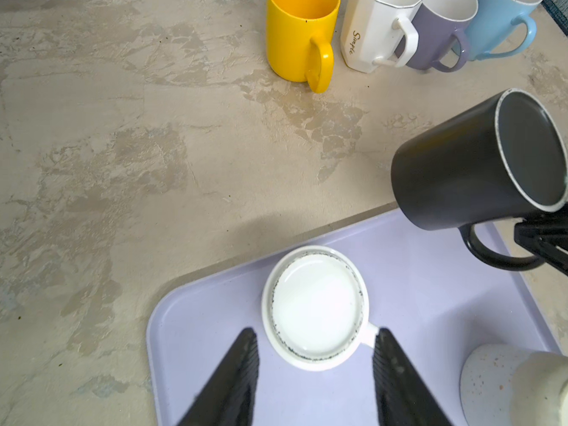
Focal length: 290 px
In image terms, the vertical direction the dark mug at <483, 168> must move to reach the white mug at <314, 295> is down.
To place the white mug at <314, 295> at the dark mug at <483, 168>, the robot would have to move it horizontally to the right in the image.
